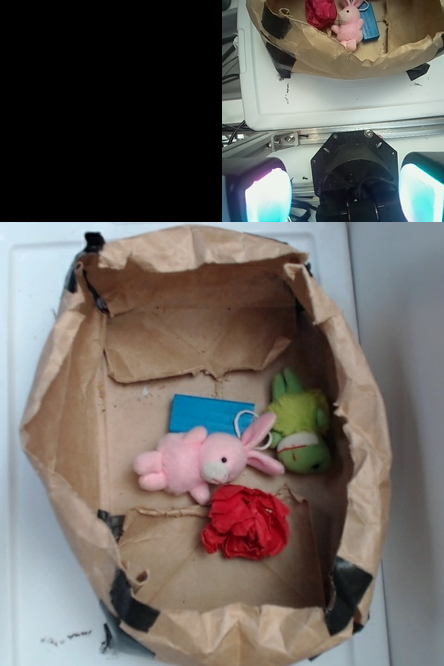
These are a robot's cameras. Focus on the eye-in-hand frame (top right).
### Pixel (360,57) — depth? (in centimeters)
28.1 cm.

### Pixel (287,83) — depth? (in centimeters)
29.6 cm.

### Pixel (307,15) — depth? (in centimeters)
25.8 cm.

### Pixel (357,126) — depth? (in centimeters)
29.1 cm.

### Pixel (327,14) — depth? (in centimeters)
23.5 cm.

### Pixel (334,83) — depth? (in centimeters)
28.9 cm.

